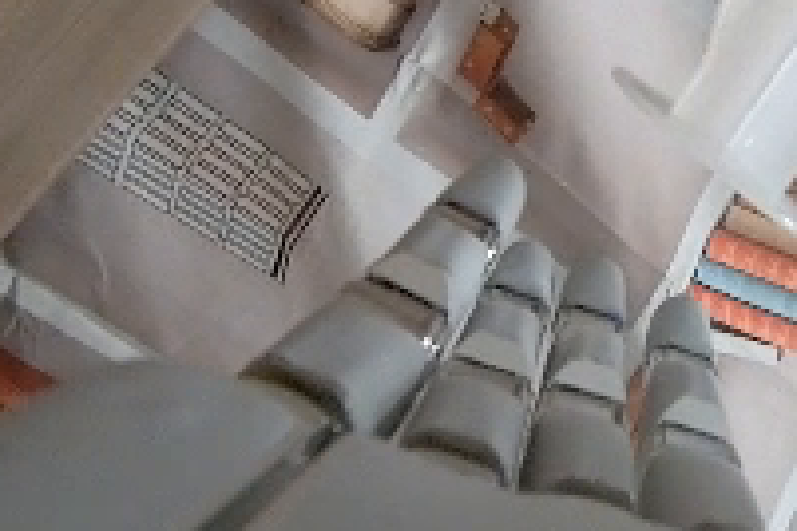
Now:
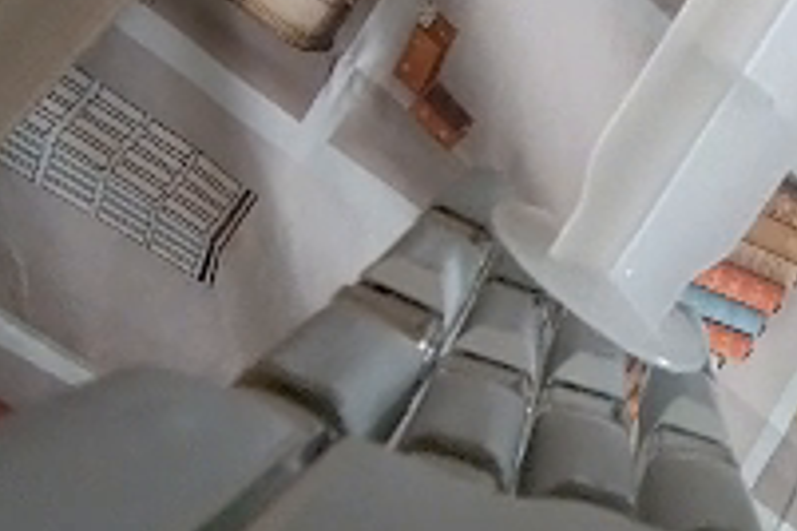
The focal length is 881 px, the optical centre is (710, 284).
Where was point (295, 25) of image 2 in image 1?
[363, 25]
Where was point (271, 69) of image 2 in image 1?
[341, 68]
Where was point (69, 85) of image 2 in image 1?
[148, 88]
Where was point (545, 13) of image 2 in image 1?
[605, 8]
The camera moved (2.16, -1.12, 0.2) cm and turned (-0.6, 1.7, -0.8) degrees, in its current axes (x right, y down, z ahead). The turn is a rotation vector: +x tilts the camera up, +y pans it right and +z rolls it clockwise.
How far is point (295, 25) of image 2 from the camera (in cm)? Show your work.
Same point in image 1: (363, 25)
Lens distortion: small, but non-square pixels can throw off triangulation
Depth ~ 50.2 cm
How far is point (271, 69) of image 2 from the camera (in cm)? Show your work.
Same point in image 1: (341, 68)
Lens distortion: small, but non-square pixels can throw off triangulation
Depth ~ 50.3 cm
